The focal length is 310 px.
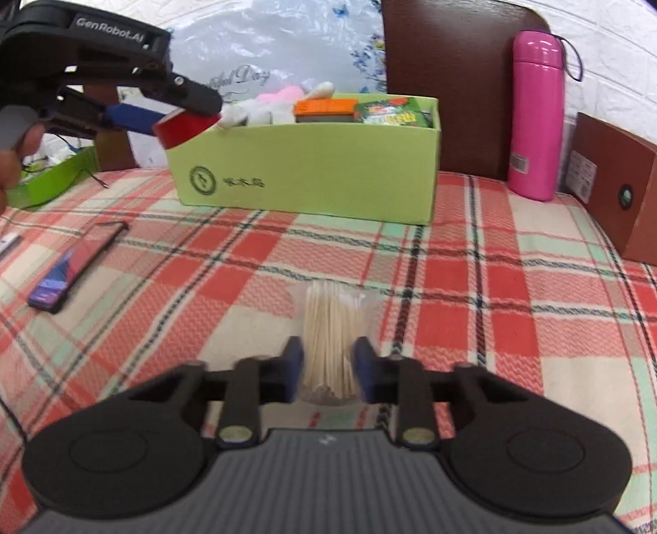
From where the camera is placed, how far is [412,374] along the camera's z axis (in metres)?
0.085

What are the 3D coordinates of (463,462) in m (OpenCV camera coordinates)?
(0.025, 0.036, 0.045)

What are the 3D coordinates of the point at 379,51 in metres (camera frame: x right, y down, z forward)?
(0.062, -0.262, 0.312)

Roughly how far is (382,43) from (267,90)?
0.170 meters

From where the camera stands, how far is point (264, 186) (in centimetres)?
28.9

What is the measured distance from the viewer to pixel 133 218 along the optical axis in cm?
32.8

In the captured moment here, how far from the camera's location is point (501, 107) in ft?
1.000

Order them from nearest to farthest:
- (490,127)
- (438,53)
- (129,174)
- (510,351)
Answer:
1. (510,351)
2. (438,53)
3. (490,127)
4. (129,174)

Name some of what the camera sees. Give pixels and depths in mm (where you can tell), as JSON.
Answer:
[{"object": "pink bottle", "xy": [534, 110], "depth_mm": 250}, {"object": "brown box", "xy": [620, 194]}, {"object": "phone", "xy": [74, 269], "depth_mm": 244}, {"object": "plaid cloth", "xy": [473, 299], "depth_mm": 196}]

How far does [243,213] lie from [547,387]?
297 mm

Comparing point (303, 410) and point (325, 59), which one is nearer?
point (303, 410)

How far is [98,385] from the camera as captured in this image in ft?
0.491

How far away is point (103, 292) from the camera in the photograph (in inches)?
8.83

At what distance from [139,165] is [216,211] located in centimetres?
37.0

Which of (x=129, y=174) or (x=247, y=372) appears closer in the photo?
(x=247, y=372)

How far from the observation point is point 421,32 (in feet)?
0.925

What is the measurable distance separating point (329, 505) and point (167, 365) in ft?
0.533

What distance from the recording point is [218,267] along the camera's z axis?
24.0 cm
